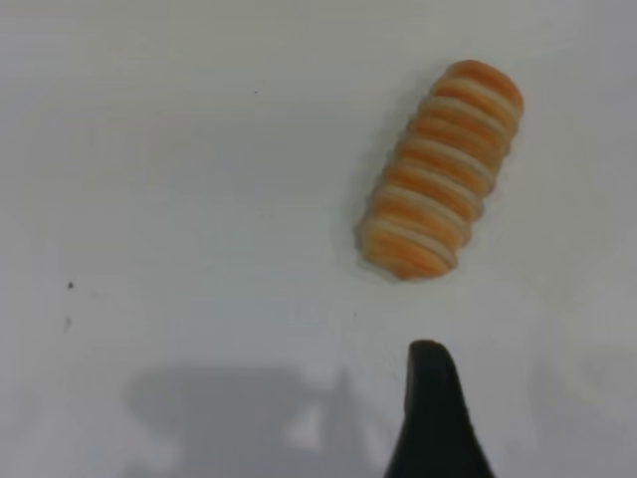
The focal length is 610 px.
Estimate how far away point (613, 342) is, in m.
0.340
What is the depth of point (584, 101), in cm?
37.8
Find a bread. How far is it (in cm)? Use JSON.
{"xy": [440, 169], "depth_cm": 31.5}
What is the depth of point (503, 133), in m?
0.320
